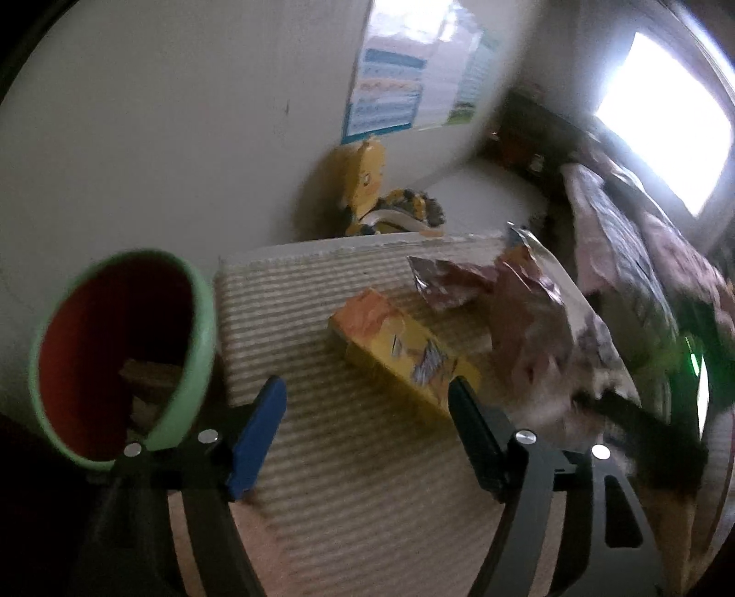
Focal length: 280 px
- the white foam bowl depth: no white foam bowl in view
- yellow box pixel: (399, 349)
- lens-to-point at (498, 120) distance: 178.9 cm
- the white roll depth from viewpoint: white roll not found
